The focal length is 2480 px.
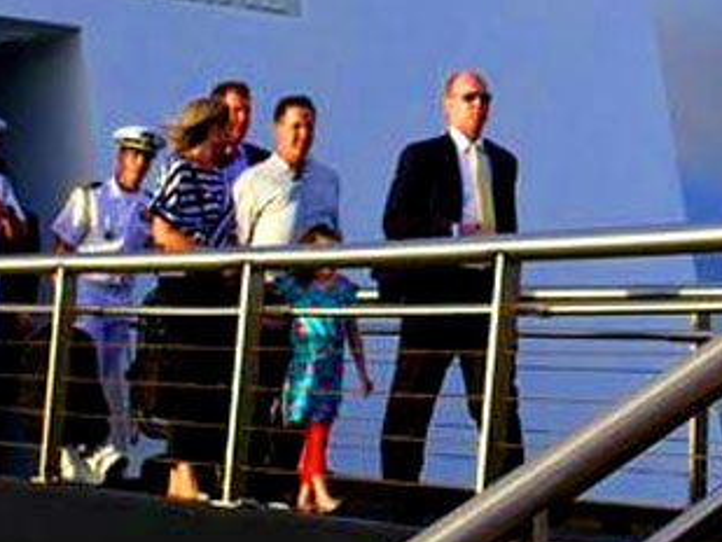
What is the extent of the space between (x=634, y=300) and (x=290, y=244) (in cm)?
113

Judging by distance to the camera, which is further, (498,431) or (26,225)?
(26,225)

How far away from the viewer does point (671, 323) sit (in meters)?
15.2

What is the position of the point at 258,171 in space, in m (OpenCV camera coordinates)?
(-0.35, -0.34, 8.57)

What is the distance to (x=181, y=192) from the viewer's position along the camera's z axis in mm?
9055

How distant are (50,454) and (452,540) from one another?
6.44 m

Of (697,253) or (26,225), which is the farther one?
(26,225)

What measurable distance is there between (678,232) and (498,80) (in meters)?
8.77

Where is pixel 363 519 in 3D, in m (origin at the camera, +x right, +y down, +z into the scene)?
(0.01, 0.74, 7.40)

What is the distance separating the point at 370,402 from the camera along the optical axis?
1311 cm

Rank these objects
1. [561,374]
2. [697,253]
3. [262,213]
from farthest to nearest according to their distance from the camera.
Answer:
[561,374] > [262,213] > [697,253]

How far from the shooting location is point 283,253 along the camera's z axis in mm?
7611

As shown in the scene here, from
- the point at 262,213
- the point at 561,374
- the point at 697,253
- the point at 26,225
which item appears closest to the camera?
the point at 697,253

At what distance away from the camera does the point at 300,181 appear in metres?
8.59

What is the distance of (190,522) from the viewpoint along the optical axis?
8.00 m

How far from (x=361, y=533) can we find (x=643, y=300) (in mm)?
1284

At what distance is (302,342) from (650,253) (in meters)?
2.66

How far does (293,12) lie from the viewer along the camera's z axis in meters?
13.8

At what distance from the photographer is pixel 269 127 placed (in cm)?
1347

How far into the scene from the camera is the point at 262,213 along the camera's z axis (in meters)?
8.54

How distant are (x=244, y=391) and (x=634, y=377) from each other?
6161mm

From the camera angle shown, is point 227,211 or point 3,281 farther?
point 3,281

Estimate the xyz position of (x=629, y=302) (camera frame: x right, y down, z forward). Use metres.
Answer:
(0.86, 0.10, 7.89)
